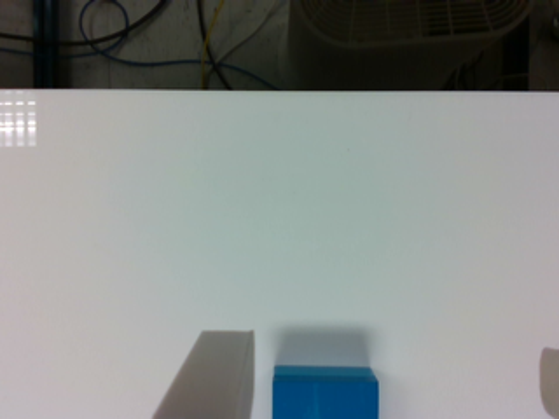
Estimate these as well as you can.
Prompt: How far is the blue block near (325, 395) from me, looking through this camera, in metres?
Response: roughly 0.345m

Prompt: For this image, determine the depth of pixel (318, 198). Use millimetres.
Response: roughly 369mm

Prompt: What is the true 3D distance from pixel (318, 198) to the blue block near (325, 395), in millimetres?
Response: roughly 129mm

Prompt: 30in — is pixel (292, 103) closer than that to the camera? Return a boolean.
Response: true

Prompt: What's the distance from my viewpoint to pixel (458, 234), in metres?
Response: roughly 0.370m

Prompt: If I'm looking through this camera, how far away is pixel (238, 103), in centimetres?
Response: roughly 36.6cm

